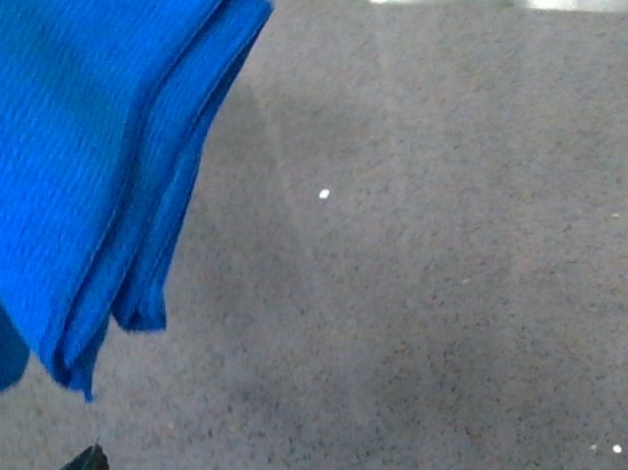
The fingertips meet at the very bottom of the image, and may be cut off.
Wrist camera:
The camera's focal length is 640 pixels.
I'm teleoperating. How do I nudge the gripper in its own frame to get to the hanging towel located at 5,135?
left 8.3 centimeters, up 3.0 centimeters, forward 8.2 centimeters
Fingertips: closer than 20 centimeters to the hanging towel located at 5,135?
yes
